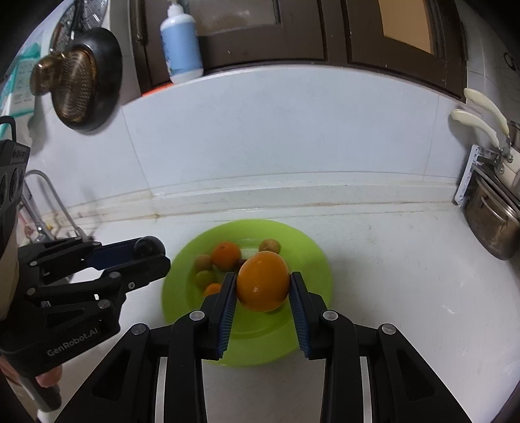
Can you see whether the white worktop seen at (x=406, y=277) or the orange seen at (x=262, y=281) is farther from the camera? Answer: The white worktop.
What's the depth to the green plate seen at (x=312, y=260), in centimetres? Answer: 25.2 cm.
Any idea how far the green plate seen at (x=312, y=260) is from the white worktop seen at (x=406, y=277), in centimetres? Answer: 14.7 cm.
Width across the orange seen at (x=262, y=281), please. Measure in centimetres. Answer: 3.0 cm.
